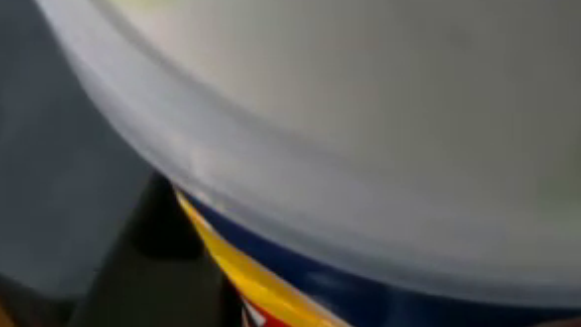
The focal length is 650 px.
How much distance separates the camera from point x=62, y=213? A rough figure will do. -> Estimated at 0.29 m.
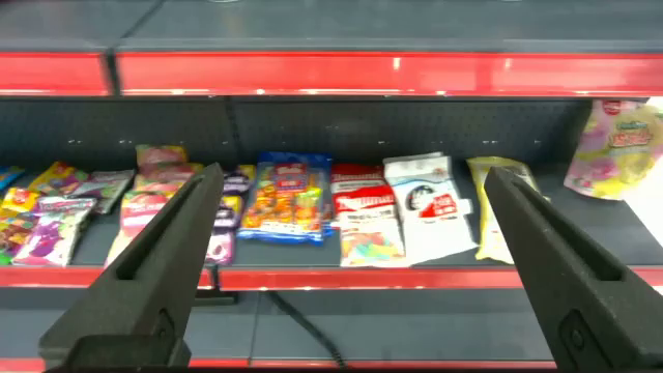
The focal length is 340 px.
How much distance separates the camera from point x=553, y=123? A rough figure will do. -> Estimated at 0.75 m.
